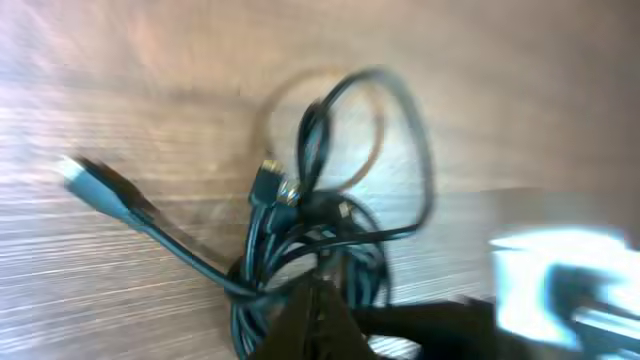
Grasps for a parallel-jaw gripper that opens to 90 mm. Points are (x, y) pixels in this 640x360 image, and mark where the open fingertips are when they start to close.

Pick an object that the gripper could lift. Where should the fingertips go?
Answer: [[151, 269], [202, 225]]

